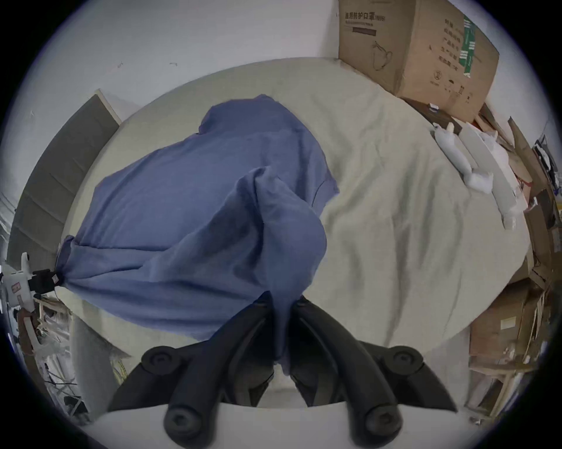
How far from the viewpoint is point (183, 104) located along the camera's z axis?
0.421m

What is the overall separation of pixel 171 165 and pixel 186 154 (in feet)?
0.124

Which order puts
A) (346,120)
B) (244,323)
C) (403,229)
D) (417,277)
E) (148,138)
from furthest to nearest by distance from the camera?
(148,138)
(346,120)
(403,229)
(417,277)
(244,323)

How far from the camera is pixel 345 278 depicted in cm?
15.6

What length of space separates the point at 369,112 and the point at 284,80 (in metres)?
0.296

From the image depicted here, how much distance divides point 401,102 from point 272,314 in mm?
598

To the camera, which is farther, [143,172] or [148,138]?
[148,138]

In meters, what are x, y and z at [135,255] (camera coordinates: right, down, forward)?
(-0.233, 0.050, 0.197)

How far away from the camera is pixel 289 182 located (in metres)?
0.218

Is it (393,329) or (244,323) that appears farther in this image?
(393,329)

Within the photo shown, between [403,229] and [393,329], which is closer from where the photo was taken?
[393,329]

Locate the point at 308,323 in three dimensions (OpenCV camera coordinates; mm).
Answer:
(13, 47, 70)

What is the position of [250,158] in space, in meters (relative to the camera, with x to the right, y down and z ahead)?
(-0.049, -0.109, 0.254)

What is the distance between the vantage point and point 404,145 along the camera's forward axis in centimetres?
23.1

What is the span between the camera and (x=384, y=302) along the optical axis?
13.8cm

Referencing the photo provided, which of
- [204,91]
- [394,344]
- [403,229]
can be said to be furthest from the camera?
[204,91]

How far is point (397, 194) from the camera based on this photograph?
190mm

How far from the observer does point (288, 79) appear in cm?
39.4

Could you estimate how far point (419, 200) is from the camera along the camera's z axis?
0.596 feet

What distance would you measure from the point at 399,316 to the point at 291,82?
58.3 centimetres

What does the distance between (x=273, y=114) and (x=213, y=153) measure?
0.473ft

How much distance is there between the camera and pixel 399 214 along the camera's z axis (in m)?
0.177

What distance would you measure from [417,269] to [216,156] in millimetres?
343
